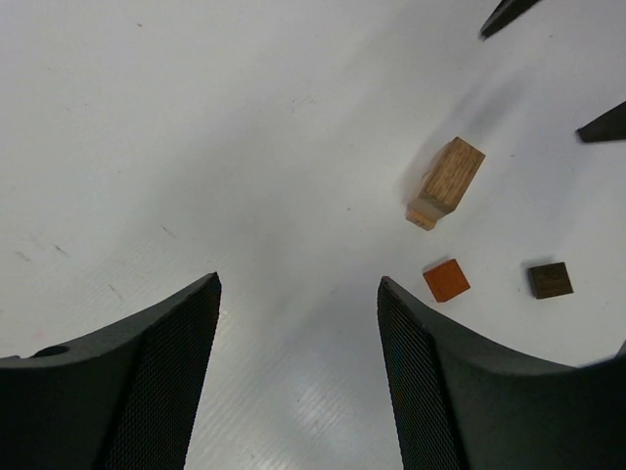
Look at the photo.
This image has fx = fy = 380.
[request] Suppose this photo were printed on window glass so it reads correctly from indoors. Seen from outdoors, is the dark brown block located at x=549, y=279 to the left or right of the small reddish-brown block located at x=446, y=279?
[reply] left
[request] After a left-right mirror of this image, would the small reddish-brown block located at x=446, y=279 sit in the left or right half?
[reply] left
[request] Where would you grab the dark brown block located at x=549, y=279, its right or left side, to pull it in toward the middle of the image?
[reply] left
